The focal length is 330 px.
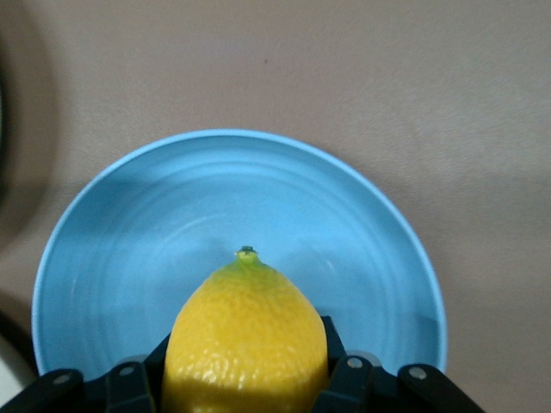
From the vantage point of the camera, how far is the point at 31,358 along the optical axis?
19.7 cm

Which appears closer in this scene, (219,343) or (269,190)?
(219,343)

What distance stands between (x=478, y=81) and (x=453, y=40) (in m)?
0.023

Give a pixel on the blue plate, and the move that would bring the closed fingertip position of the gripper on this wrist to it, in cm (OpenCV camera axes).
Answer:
(128, 258), offset (-6.5, -3.4, 0.5)

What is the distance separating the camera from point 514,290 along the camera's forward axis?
0.167 m

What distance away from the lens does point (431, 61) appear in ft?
0.520

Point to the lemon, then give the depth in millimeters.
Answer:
(244, 340), 107 millimeters

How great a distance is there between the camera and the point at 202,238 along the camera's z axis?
0.556ft

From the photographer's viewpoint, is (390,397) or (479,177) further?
(479,177)

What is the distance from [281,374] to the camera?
0.341ft

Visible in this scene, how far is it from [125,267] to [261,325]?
0.093 meters

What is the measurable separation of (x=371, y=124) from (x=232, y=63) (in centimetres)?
7.6

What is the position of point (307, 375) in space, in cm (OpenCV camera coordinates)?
(1.0, 5.4, 10.8)

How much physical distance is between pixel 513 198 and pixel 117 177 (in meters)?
0.190

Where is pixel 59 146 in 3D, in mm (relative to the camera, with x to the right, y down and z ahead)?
(-118, -33, 179)

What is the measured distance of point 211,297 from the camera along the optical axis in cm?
12.1

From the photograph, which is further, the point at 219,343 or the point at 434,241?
the point at 434,241

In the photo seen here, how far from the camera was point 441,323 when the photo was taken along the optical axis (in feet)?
0.490

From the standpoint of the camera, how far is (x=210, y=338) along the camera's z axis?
4.26 inches
